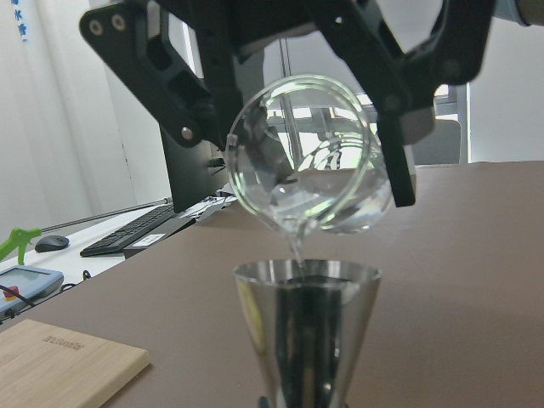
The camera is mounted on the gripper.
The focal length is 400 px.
The spot at [423, 46] has a depth from the camera of 12.0 cm.
The spot at [256, 80] has a depth from the camera of 14.1 cm.
The distance between the lens and the spot at [182, 274] is 67.2 cm.
